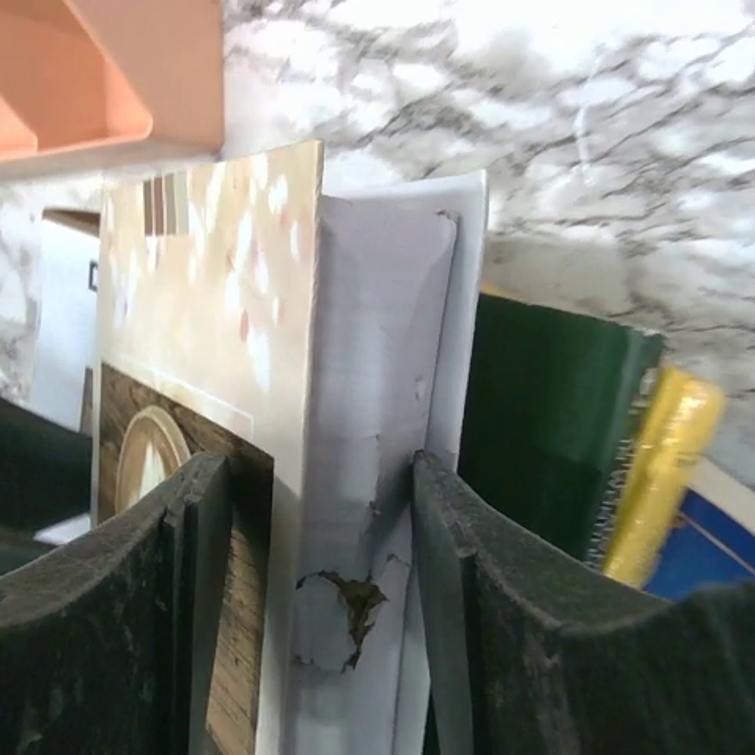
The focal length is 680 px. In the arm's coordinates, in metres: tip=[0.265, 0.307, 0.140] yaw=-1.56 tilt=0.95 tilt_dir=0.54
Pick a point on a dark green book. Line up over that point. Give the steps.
Dark green book: pixel (552, 409)
Spot straight below the gripper: (318, 468)
Error right in the picture ≈ 0.035 m
Error up in the picture ≈ 0.010 m
Picture right, in the arm's axes = (cos(yaw), sin(yaw)) = (cos(-1.56), sin(-1.56)) = (0.011, -1.000)
Picture up, in the arm's axes = (-sin(yaw), cos(yaw)) = (1.000, 0.011)
Move = error right × picture right + error up × picture up = 0.035 × (0.011, -1.000) + 0.010 × (1.000, 0.011) = (0.010, -0.035) m
New position = tip + move = (0.265, 0.307) + (0.010, -0.035) = (0.275, 0.272) m
Length of the move = √(0.010² + (-0.035)²) = 0.036 m
Already lined up (within 0.02 m)? 0.036 ≥ 0.02, so no
